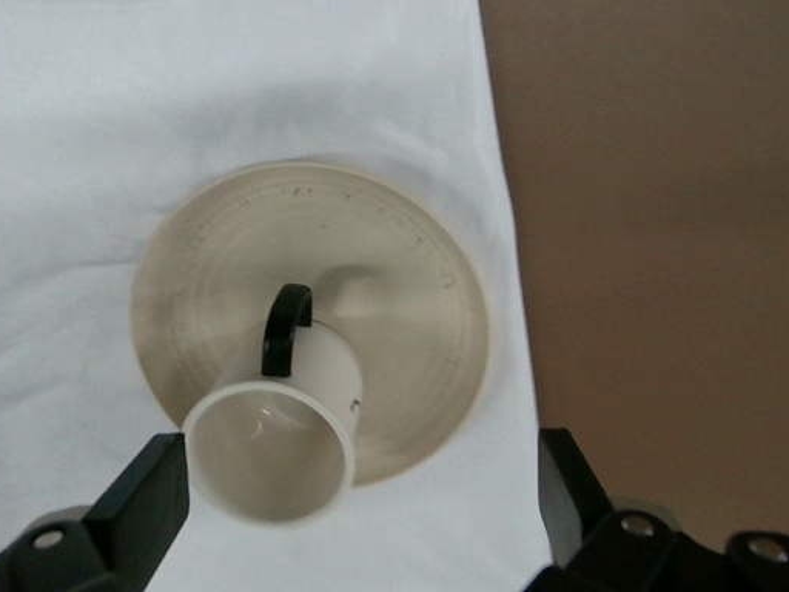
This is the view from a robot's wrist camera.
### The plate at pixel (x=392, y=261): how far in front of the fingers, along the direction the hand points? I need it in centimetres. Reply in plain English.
Looking down the gripper's axis, the fingertips are behind the plate at pixel (x=392, y=261) by 22.1 centimetres.

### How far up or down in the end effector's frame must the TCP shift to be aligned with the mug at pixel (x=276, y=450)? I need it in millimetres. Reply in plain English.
The TCP, moving up or down in gripper coordinates to center on the mug at pixel (x=276, y=450), needs to go 126 millimetres down.

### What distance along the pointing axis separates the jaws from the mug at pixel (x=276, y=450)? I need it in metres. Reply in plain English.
The approach depth from the fingertips to the mug at pixel (x=276, y=450) is about 0.237 metres.

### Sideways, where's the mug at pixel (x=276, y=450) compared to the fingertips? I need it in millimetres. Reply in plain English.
Measured sideways from the fingers, the position of the mug at pixel (x=276, y=450) is 75 millimetres to the left.

